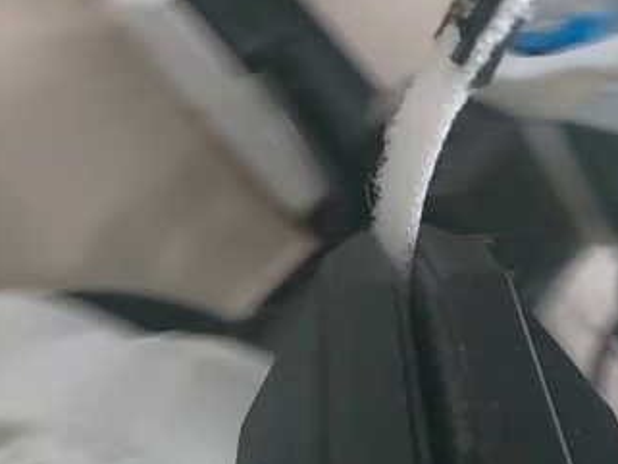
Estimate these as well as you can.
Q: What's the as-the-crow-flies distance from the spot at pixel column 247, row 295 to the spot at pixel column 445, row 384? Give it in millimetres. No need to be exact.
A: 166 millimetres.
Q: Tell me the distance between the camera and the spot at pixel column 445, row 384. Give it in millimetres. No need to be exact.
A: 66 millimetres.
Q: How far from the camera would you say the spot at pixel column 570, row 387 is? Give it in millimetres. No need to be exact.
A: 65 millimetres.
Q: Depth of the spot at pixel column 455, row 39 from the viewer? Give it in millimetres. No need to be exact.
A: 84 millimetres.
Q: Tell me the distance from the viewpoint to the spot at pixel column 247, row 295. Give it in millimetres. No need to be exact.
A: 229 millimetres.
